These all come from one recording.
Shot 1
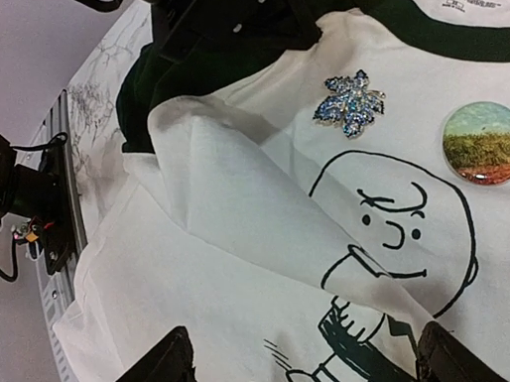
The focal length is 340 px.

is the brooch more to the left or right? right
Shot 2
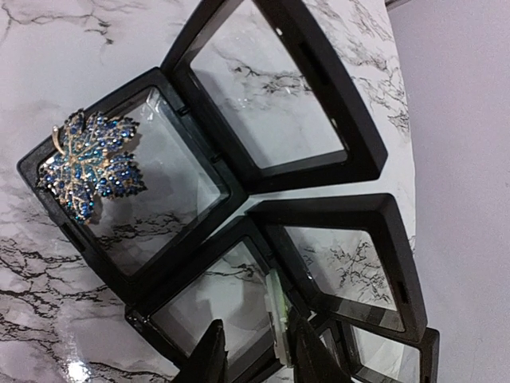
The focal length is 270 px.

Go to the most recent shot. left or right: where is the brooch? left
